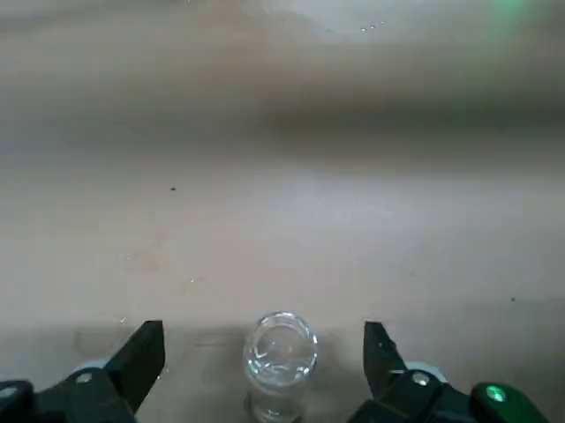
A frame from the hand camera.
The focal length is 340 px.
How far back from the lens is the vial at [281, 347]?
12.2 cm, roughly.
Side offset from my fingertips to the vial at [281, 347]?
Something like 0.8 cm right.
